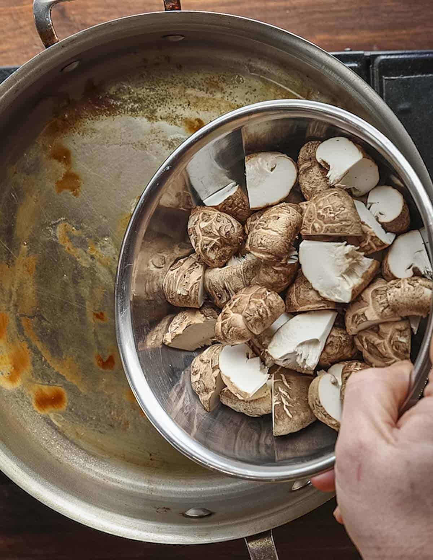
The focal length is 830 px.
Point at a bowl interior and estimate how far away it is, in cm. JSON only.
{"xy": [171, 230], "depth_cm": 47.3}
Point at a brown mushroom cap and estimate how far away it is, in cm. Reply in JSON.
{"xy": [207, 376], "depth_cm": 44.9}
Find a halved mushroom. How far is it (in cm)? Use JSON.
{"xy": [336, 269], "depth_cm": 42.5}
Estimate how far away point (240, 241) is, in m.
0.46
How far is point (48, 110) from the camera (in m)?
0.50
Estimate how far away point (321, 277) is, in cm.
42.8
